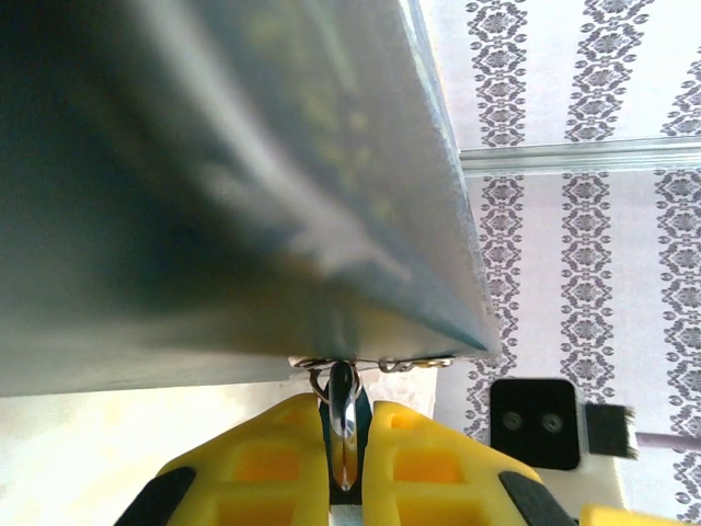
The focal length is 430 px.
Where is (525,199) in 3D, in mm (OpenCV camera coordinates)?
(319, -117, 753)

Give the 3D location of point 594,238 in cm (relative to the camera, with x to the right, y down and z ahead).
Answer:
(40.6, -4.6, 69.1)

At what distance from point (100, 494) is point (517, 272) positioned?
695 mm

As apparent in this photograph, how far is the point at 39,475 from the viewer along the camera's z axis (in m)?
0.108

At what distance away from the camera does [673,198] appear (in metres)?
0.669

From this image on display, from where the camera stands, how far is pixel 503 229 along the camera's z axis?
748 mm

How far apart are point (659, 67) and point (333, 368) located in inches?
27.40

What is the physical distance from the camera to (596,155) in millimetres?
718

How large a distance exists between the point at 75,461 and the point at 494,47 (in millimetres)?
638

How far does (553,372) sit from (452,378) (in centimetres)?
14.9

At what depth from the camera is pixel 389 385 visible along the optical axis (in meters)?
0.394

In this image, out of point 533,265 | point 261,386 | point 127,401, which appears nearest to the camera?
point 127,401

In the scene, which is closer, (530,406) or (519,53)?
(530,406)

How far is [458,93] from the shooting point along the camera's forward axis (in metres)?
0.664

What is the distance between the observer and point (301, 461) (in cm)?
7.0

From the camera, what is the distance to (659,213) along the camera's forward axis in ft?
2.191

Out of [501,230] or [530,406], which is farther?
[501,230]
